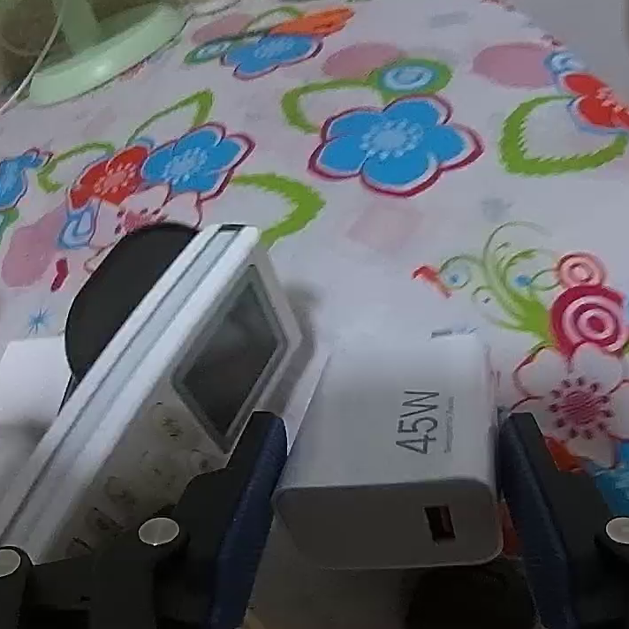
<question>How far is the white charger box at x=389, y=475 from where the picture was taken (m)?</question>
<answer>Around 0.099 metres</answer>
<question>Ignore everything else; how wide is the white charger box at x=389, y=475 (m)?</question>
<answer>Around 0.042 metres</answer>
